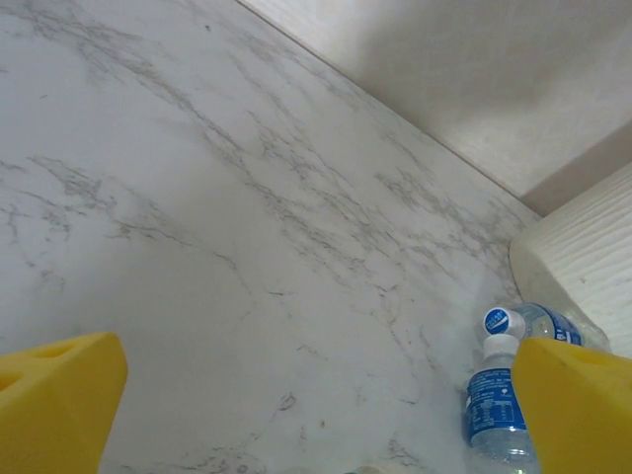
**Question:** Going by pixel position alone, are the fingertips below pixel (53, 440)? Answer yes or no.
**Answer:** No.

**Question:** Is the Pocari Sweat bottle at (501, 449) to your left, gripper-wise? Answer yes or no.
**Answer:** No.

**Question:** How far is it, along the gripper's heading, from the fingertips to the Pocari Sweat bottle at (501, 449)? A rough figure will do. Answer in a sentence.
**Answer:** Measured along the approach axis, the fingertips are short of the Pocari Sweat bottle at (501, 449) by 10 cm.

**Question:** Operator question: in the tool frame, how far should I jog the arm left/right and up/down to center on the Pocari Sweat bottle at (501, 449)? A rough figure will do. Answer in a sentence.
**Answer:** Aligning the claw with the Pocari Sweat bottle at (501, 449) in the gripper frame takes 13 cm right and 20 cm down.

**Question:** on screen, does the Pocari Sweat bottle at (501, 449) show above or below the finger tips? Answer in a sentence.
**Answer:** In the 2D image, the Pocari Sweat bottle at (501, 449) is below the finger tips.

